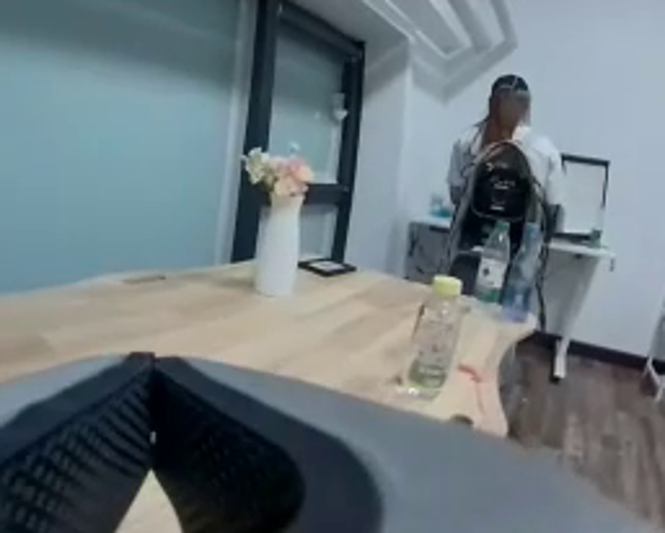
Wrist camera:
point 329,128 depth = 219.4cm.
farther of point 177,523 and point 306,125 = Point 306,125.
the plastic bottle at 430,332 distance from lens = 61.5cm.
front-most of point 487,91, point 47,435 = Point 47,435.
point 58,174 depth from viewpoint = 91.7cm.
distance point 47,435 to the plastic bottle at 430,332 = 59.0cm.
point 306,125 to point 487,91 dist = 162.8cm.
